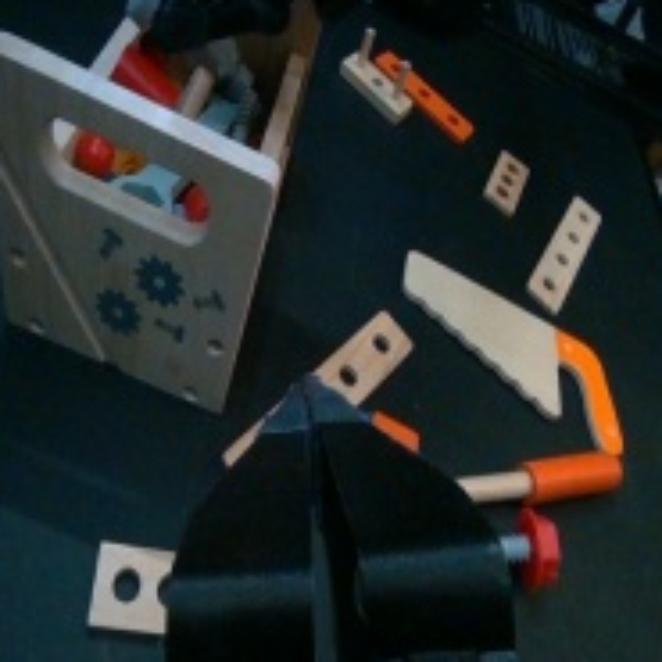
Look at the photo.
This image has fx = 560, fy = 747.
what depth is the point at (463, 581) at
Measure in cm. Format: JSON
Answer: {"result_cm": 7.2}
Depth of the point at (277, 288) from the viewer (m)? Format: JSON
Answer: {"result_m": 0.353}
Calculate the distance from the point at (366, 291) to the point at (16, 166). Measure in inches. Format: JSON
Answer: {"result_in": 8.8}
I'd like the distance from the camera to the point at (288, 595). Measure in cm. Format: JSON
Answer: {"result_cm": 7.0}
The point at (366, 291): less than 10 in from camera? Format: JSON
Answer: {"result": false}
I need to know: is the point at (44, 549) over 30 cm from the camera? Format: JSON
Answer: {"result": false}
